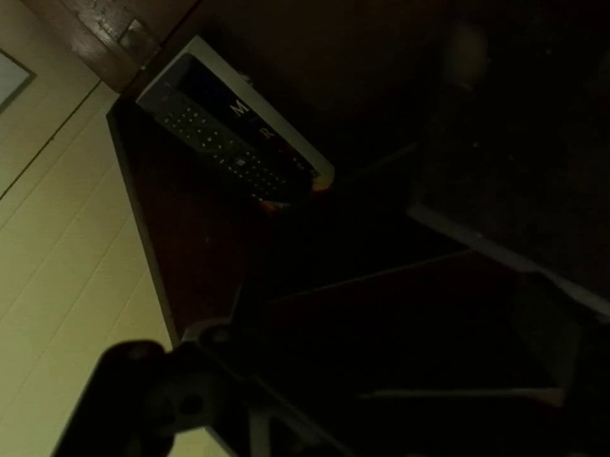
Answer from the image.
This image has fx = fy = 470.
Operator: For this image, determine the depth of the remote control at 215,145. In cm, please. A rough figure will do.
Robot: about 46 cm
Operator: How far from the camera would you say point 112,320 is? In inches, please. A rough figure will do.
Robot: about 35 in
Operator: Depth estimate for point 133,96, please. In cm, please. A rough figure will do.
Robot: about 51 cm
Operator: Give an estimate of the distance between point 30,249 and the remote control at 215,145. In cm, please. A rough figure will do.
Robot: about 55 cm
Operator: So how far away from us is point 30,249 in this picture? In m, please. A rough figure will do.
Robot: about 0.83 m
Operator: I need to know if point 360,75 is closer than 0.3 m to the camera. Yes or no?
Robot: no
